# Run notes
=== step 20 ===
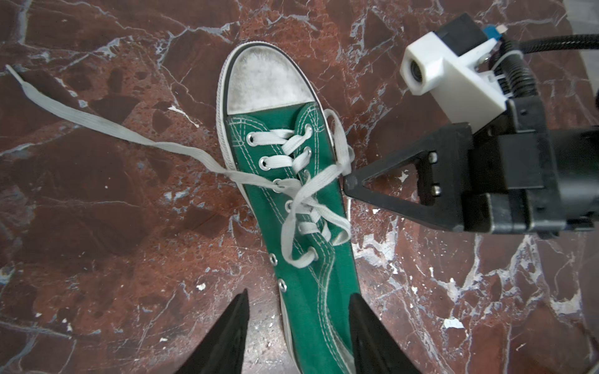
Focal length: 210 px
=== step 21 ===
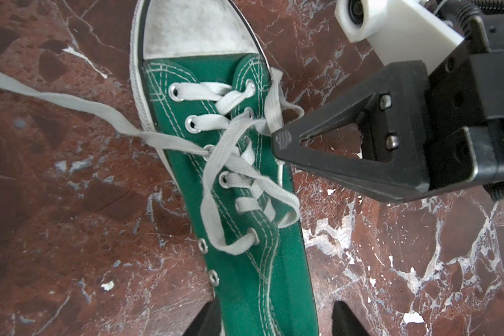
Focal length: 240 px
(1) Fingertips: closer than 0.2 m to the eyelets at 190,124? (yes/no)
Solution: yes
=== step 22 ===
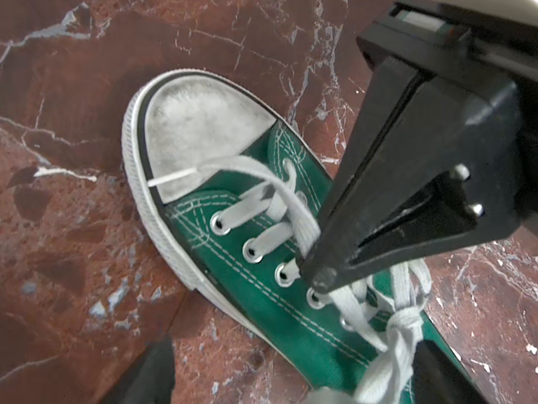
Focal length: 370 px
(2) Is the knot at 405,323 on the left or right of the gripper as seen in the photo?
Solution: right
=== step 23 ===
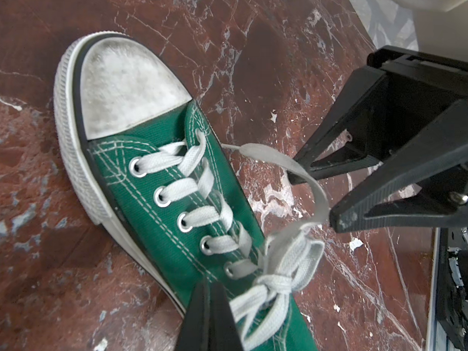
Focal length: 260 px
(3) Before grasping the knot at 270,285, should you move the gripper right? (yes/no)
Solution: yes
